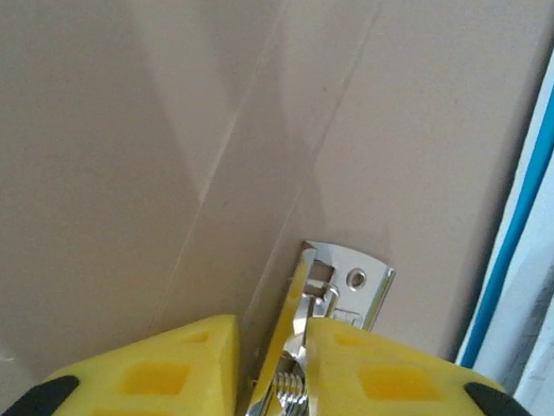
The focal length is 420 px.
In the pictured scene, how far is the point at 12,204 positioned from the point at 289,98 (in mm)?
51

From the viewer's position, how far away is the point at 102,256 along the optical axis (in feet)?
0.23

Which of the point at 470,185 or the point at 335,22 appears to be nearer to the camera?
the point at 335,22

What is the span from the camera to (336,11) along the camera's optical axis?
8.1cm

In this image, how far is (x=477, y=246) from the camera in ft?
0.41

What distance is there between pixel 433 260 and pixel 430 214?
0.01 metres

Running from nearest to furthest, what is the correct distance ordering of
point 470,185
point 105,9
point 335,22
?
point 105,9
point 335,22
point 470,185

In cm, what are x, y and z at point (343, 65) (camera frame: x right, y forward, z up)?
(1.4, 8.5, 2.9)

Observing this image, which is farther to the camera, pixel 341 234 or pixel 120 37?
pixel 341 234

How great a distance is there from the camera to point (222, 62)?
0.07m

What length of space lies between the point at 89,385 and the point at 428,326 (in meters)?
0.10

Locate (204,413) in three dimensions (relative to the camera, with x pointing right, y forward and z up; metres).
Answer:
(-0.010, 0.057, -0.029)

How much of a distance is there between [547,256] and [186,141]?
5.21 inches

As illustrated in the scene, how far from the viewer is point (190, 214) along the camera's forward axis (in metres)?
0.08

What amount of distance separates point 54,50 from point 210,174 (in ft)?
0.10

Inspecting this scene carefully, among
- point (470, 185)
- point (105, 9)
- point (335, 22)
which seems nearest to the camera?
point (105, 9)

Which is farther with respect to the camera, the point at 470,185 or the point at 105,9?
the point at 470,185

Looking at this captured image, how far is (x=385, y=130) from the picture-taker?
9.6 cm

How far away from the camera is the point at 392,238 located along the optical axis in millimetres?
106

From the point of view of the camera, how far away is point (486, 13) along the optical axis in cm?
10.2

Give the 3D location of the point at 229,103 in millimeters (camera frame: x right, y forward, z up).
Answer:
(-9, 75, 19)

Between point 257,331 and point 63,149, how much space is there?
5.3cm

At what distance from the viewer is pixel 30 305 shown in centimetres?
6.8
